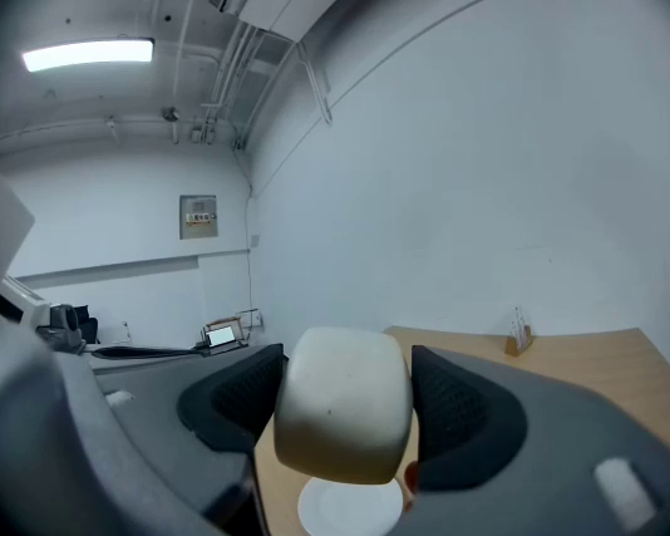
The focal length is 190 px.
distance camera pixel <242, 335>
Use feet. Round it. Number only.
6
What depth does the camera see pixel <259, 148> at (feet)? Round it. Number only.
6
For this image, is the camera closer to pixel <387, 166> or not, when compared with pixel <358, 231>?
Yes
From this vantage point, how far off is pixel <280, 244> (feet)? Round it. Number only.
6
